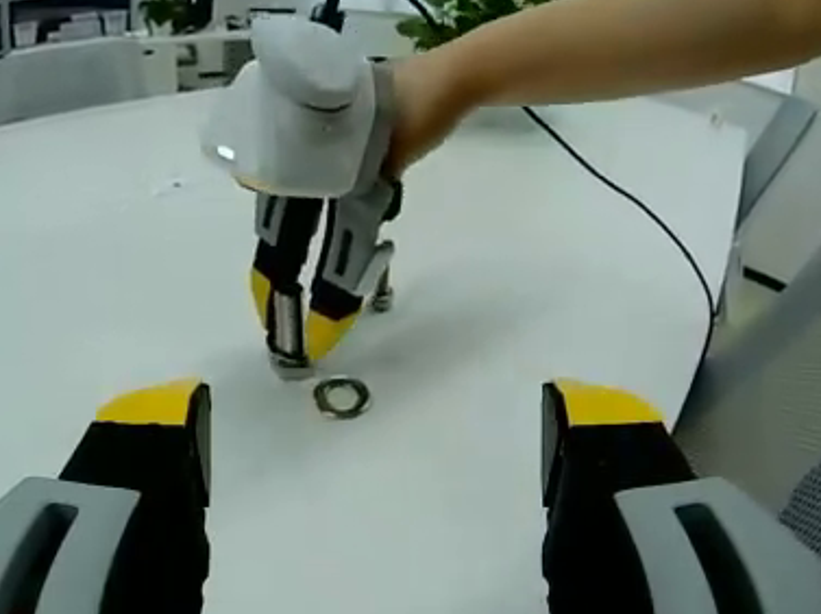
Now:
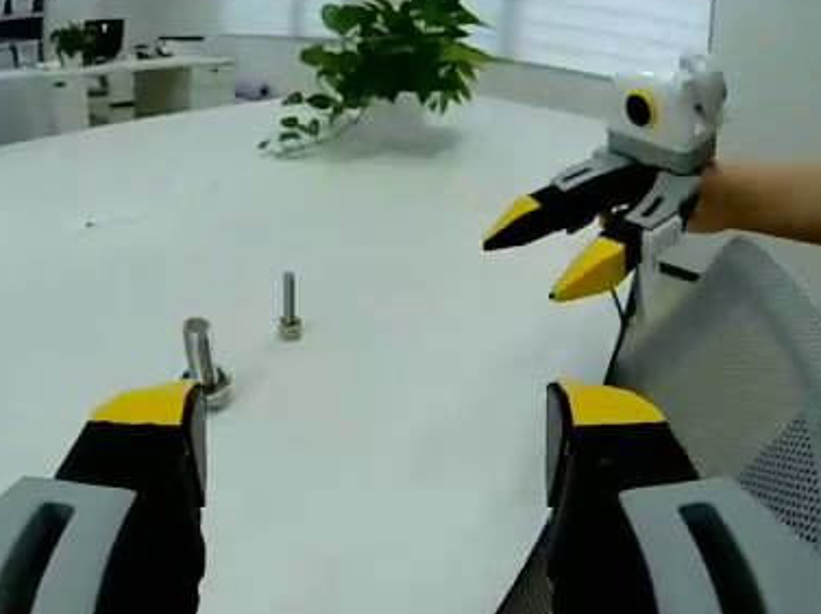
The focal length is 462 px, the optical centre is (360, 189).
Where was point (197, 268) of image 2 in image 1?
hidden
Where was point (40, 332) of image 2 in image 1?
[113, 289]
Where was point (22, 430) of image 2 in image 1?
[83, 387]
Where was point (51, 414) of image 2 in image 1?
[111, 374]
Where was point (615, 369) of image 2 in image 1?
[703, 366]
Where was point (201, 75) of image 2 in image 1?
hidden
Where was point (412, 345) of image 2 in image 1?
[502, 325]
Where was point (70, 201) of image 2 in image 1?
[155, 162]
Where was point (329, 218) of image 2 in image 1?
[422, 190]
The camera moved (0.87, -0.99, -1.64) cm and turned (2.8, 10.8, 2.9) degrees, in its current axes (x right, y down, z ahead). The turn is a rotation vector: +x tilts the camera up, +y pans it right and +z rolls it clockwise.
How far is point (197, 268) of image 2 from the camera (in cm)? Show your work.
In image 1: hidden, so can't triangulate
Depth by eye ≈ 46.7 cm
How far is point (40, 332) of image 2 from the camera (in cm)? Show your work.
In image 1: (113, 289)
Lens distortion: too large to triangulate
Depth by eye ≈ 31.9 cm
